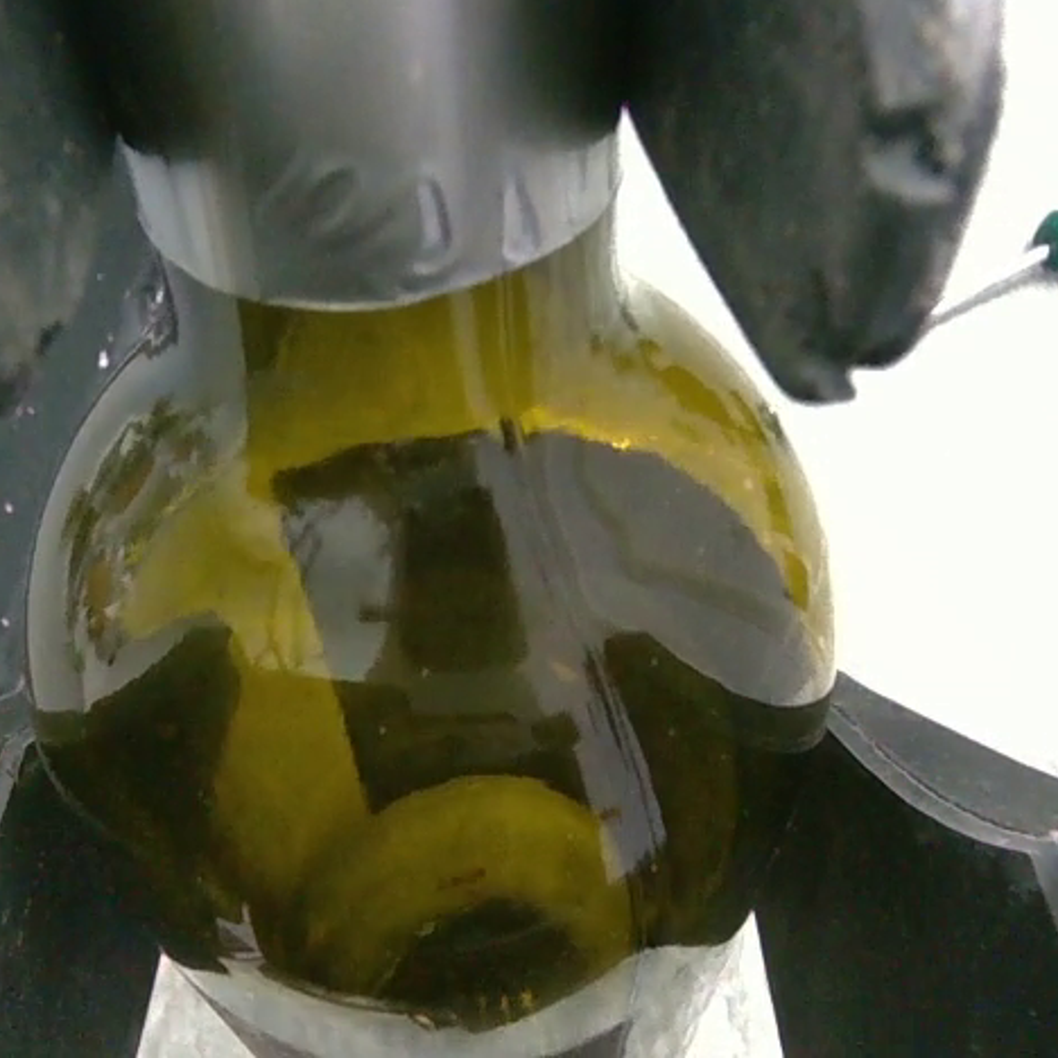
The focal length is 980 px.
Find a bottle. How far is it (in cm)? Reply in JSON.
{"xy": [428, 595], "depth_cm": 6.9}
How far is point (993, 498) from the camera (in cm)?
29.7
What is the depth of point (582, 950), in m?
0.08
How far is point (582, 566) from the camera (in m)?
0.07
